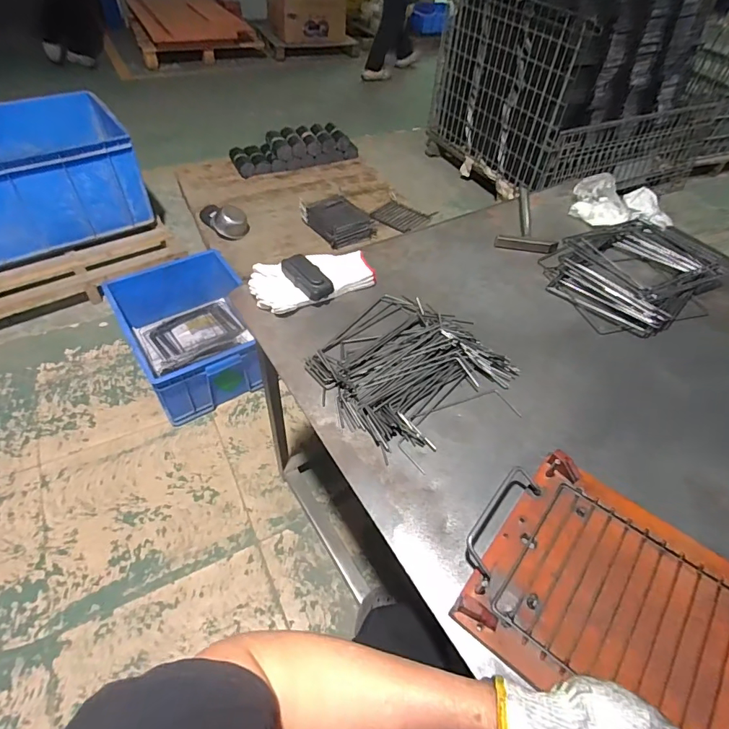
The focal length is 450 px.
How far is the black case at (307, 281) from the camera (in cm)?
78.2
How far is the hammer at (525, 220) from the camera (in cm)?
98.2
